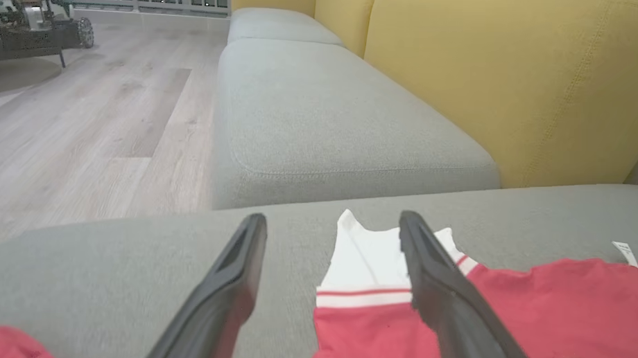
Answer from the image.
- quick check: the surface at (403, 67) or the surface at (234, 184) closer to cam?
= surface at (234, 184)
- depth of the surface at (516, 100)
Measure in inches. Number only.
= 27
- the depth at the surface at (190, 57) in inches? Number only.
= 98
